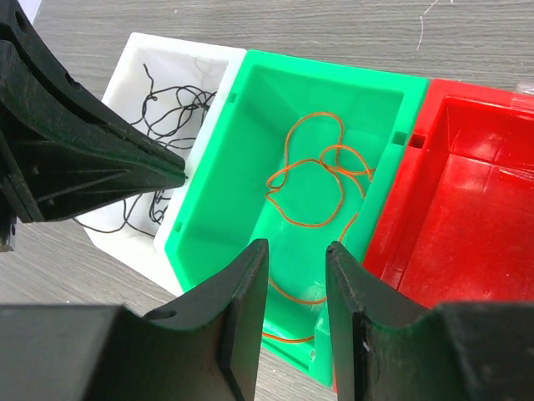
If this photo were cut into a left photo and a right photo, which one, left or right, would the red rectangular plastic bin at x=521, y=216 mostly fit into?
Right
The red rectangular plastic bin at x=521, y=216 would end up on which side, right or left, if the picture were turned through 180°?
Left
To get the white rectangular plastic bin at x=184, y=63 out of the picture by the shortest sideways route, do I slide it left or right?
Left
